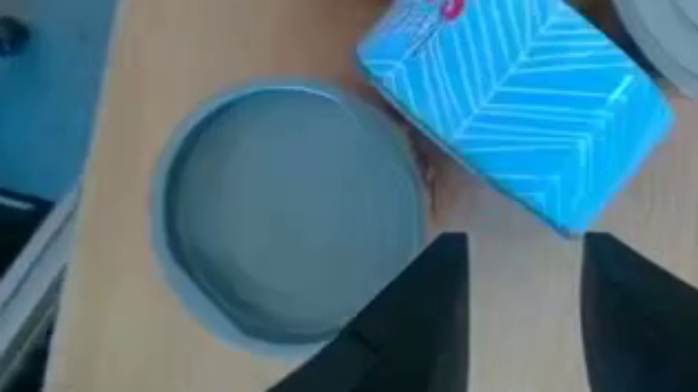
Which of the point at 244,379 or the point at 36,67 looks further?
the point at 36,67

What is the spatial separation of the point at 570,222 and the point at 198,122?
0.087 meters

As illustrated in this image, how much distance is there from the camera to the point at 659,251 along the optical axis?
183mm

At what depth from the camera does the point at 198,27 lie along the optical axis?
0.203 metres

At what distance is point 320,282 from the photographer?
7.02 inches

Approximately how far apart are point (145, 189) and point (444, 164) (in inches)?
3.33

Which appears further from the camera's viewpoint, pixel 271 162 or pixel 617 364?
pixel 271 162

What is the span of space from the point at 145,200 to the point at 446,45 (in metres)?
0.114

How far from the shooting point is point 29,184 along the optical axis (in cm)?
129.2

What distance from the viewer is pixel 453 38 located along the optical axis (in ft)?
0.432

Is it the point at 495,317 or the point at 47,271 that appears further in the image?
the point at 47,271

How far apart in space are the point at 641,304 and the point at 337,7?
136mm

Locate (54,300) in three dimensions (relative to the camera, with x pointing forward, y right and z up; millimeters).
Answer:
(343, -127, -45)

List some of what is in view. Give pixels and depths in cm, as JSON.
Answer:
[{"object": "blue-and-white can", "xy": [519, 89], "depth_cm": 12.8}]

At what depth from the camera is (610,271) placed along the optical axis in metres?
0.088

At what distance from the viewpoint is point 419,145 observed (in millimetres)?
189

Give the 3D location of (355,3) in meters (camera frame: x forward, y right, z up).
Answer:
(0.192, 0.002, 0.052)

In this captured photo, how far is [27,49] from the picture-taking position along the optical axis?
1.257 meters
